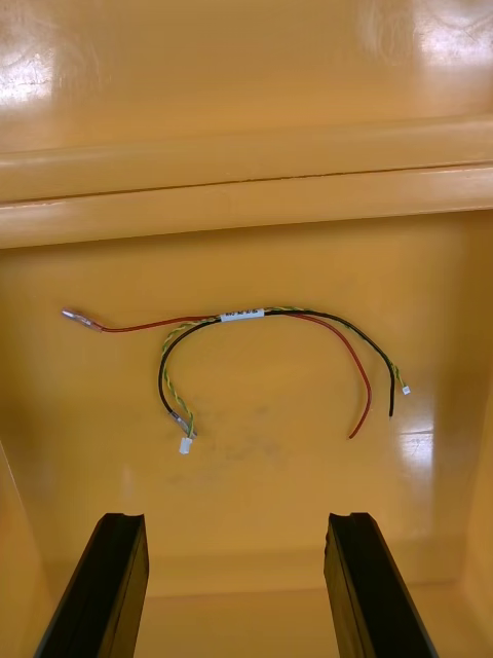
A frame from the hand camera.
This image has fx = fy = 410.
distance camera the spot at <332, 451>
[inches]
About 10.0 in.
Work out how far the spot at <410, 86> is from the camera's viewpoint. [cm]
About 18.4 cm.
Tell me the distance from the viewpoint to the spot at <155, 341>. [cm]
About 22.6 cm.
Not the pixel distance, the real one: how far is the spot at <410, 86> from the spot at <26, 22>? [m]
About 0.173 m.
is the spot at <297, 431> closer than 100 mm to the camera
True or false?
False.
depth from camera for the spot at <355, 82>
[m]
About 0.183 m.
